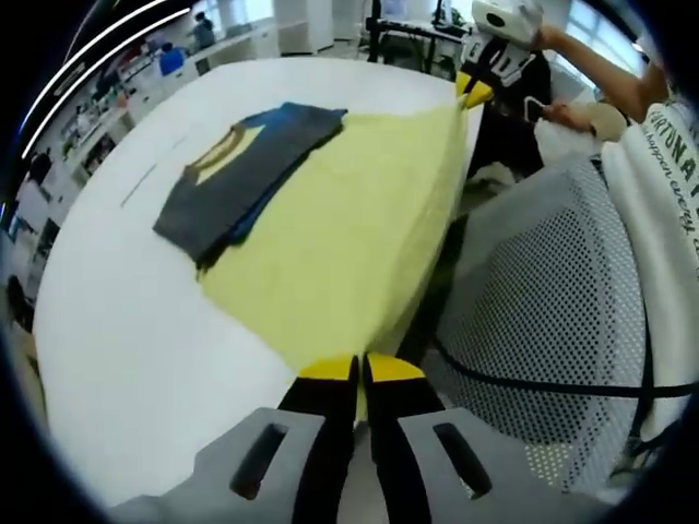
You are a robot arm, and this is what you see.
<question>What's the depth to the point at 189,105?
A) 129.5 centimeters
B) 45.9 centimeters
C) 77.1 centimeters</question>
<answer>B</answer>
<question>Compute the depth of the point at 413,342 in camera coordinates.
A) 4.1 centimeters
B) 9.0 centimeters
C) 42.9 centimeters
D) 19.7 centimeters</question>
<answer>D</answer>
<question>how far away is the point at 407,124 from the camera in this shot
A) 32.3 centimeters
B) 62.4 centimeters
C) 16.7 centimeters</question>
<answer>A</answer>
